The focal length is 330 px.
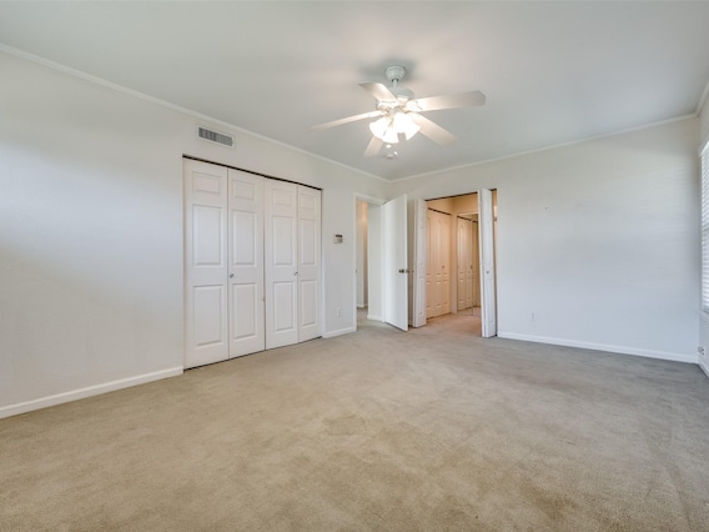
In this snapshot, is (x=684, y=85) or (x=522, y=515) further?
(x=684, y=85)

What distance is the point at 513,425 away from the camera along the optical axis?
2.27 meters

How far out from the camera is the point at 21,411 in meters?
2.39

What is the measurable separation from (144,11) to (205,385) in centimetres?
289

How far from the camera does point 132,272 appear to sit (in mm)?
2949

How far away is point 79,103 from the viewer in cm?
269

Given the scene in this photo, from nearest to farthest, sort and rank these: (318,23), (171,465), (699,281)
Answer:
(171,465), (318,23), (699,281)

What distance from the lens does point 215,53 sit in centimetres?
249

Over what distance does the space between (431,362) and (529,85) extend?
289 centimetres

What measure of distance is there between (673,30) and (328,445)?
362 cm

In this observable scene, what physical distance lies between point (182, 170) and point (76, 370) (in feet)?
6.76

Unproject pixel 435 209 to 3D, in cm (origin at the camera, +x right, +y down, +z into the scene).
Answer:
(164, -117, 684)

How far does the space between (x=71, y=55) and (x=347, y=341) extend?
13.4 feet

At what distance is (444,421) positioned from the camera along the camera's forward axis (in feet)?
7.60

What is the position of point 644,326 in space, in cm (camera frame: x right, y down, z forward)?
(341, 71, 399)

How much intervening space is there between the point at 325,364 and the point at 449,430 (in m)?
1.73

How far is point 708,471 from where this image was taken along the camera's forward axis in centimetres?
178

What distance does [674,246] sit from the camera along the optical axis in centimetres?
383

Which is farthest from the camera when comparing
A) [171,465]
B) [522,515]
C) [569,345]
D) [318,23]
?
[569,345]

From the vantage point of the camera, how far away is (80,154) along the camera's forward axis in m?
2.68

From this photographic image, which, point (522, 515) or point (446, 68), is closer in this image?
point (522, 515)

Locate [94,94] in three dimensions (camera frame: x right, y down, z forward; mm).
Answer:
(-2253, -1481, 2771)
